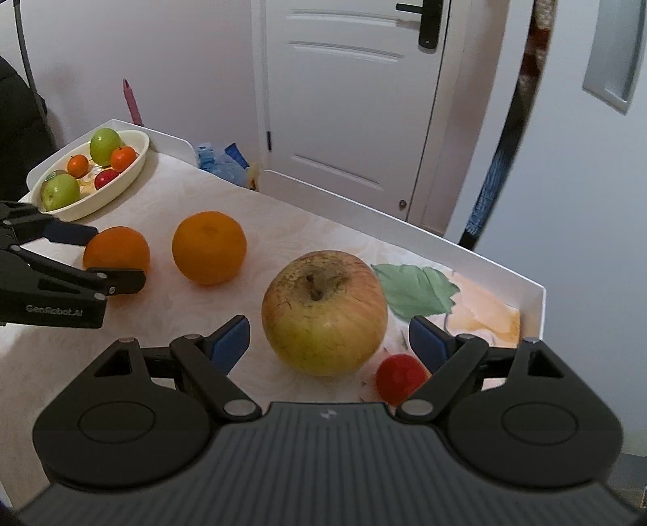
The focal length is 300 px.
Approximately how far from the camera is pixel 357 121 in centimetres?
112.8

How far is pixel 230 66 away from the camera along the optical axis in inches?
42.15

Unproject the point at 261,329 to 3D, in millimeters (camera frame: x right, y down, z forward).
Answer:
(-46, 54, 201)

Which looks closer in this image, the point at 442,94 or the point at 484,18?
the point at 484,18

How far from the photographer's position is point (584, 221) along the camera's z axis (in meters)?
0.200

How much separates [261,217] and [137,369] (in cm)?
22.3

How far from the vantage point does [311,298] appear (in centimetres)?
15.6

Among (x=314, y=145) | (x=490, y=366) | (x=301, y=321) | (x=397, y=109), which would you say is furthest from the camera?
(x=314, y=145)

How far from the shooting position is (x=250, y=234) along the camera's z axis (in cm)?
26.5

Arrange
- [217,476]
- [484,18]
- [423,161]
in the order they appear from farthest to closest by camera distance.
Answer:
[423,161] → [484,18] → [217,476]

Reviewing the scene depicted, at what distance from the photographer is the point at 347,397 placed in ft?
0.559

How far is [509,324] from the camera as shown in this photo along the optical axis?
0.194 meters

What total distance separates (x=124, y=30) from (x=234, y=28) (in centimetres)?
50.7

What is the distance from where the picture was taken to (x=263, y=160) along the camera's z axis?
1531mm

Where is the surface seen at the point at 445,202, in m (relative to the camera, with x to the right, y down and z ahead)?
(0.482, -0.197, 1.151)

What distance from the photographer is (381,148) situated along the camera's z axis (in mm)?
1152

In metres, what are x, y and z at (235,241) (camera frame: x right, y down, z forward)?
(-0.066, -0.007, 0.213)

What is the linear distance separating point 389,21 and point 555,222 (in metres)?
0.945

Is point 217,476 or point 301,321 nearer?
point 217,476

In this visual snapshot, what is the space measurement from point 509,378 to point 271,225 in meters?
0.238

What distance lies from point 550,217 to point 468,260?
0.105 m

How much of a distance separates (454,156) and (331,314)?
104.8 cm
